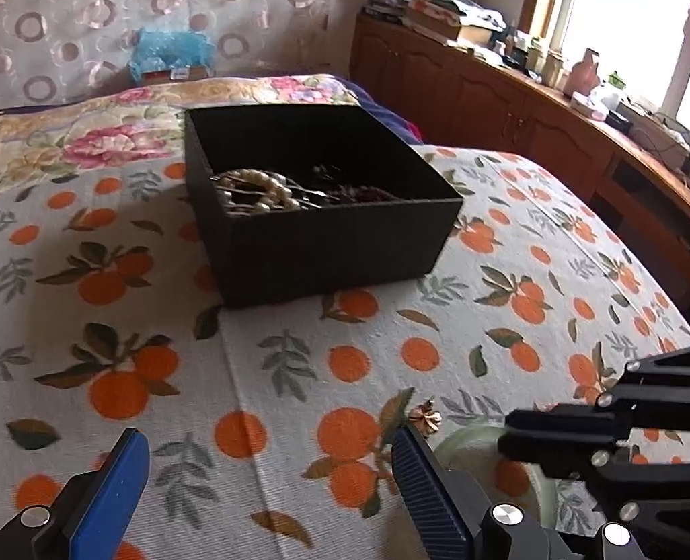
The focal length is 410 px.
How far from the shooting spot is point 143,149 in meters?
0.86

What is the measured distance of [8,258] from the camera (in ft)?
0.61

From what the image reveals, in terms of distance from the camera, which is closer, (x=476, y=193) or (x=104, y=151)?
(x=476, y=193)

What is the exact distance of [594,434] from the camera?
5.67 inches

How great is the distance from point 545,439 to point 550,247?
215mm

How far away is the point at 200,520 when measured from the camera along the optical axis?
124mm

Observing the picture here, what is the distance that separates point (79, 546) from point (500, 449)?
164 mm

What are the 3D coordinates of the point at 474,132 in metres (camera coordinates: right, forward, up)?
(0.538, 1.552, 0.597)

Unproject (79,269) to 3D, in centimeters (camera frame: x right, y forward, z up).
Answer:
(-14.4, 19.3, 0.9)

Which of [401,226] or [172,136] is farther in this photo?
[172,136]

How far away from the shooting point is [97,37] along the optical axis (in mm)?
1382

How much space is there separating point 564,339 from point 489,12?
1826 mm

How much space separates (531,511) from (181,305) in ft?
0.64

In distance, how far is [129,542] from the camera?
109mm

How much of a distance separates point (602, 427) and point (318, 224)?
0.506ft

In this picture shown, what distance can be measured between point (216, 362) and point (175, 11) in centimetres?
199.2

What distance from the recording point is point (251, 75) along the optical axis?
1875mm

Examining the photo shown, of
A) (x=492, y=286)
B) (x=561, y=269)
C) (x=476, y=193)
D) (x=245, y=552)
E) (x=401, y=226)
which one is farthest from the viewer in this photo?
(x=476, y=193)

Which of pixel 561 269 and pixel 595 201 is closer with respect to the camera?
pixel 561 269

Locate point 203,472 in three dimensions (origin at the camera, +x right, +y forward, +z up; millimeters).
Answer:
(-52, 137, -72)

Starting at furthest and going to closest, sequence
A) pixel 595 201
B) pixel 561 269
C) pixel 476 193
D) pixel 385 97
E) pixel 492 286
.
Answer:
pixel 385 97, pixel 595 201, pixel 476 193, pixel 561 269, pixel 492 286

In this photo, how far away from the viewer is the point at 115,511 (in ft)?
0.24

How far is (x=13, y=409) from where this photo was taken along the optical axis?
12.9cm
